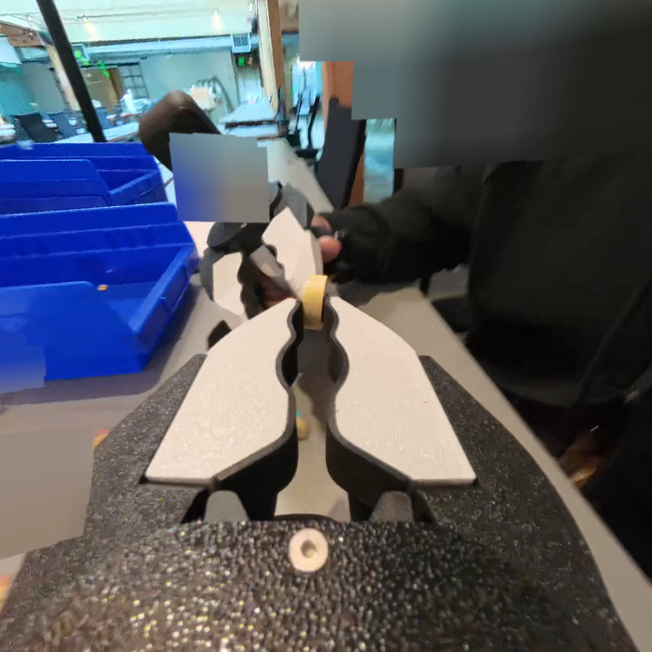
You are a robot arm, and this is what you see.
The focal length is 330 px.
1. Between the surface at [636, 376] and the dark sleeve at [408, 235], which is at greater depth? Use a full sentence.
From the camera's viewpoint, the farther of the surface at [636, 376] and the dark sleeve at [408, 235] is the dark sleeve at [408, 235].
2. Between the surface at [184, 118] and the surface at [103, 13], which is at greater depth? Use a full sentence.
From the camera's viewpoint, the farther of the surface at [184, 118] and the surface at [103, 13] is the surface at [103, 13].
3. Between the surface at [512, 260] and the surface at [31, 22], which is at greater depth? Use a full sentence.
From the camera's viewpoint, the farther of the surface at [512, 260] and the surface at [31, 22] is the surface at [31, 22].
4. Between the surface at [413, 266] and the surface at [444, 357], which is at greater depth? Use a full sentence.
From the camera's viewpoint, the farther of the surface at [413, 266] and the surface at [444, 357] is the surface at [413, 266].
